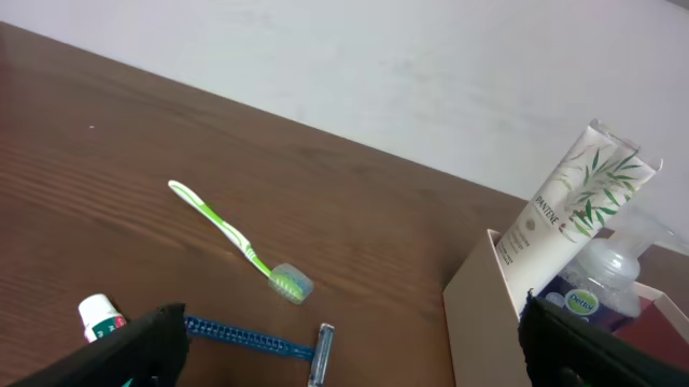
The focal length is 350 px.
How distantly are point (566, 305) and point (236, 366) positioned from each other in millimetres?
269

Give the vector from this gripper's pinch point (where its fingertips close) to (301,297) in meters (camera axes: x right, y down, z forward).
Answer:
(-0.037, 0.053, 0.200)

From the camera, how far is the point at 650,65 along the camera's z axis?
52.4 cm

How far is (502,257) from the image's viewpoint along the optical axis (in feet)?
0.933

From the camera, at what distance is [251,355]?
246mm

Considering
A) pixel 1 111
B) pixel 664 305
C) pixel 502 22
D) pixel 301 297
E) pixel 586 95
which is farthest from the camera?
pixel 586 95

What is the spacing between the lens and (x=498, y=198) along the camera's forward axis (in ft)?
2.032

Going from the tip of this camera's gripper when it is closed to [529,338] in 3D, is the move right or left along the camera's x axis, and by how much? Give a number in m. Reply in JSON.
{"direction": "right", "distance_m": 0.049}

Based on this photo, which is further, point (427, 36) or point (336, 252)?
point (427, 36)

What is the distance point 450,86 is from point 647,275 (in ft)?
1.454

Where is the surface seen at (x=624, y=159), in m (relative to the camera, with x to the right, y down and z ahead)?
(0.178, -0.022, 0.222)

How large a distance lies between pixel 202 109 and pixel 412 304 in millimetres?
412

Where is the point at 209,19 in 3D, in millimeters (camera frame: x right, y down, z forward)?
(-210, -265, 526)

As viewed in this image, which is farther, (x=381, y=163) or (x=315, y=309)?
(x=381, y=163)

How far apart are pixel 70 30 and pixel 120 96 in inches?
7.50

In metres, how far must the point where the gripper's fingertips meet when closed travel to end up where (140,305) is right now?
0.217

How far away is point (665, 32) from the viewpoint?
1.645ft

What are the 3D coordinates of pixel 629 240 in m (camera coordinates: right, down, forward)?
(0.221, 0.036, 0.271)

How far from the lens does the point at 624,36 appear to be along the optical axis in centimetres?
50.6

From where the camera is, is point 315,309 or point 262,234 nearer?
point 315,309

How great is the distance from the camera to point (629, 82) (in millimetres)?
537

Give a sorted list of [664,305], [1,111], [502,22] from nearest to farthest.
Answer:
1. [664,305]
2. [1,111]
3. [502,22]

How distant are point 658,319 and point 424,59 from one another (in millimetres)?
426

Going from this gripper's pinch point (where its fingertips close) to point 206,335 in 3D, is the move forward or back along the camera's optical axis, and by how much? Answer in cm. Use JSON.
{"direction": "forward", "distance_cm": 14.9}

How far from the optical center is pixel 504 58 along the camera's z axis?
20.91 inches

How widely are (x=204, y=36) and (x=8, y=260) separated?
0.416m

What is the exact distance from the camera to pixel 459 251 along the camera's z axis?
442 mm
